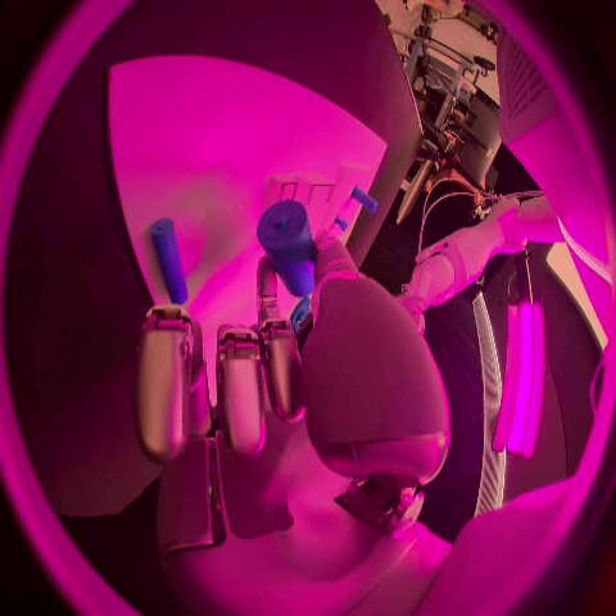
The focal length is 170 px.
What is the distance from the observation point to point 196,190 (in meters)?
0.088

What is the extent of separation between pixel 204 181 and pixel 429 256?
43.8 centimetres

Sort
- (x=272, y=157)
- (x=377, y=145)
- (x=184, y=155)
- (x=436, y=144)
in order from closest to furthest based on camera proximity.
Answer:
(x=184, y=155)
(x=272, y=157)
(x=377, y=145)
(x=436, y=144)

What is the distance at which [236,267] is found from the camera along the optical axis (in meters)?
0.158

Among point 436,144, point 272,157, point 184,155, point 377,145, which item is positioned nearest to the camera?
point 184,155

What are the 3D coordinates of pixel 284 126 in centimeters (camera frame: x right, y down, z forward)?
(-1.5, -11.2, 10.6)

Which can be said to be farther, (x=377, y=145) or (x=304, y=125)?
(x=377, y=145)

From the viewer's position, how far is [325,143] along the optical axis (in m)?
0.148

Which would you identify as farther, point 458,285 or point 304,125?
point 458,285

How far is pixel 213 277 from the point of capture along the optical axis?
0.460 feet

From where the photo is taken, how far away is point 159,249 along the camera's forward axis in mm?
75

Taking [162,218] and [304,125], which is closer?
[162,218]

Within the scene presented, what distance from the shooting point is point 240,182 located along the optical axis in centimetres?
11.0

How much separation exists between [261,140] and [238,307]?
5.51 inches

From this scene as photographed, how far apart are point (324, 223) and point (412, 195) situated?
1.720 metres

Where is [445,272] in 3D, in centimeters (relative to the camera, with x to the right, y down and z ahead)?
(30.6, -5.9, 29.6)

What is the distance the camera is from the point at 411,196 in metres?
1.380

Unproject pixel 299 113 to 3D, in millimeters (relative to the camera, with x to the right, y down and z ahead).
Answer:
(-4, -125, 106)

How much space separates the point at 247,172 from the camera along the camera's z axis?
10.9 cm

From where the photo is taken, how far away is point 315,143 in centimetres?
13.8

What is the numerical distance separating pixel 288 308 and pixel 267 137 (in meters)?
0.252

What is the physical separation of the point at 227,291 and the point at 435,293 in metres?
0.383

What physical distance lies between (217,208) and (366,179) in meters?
0.273
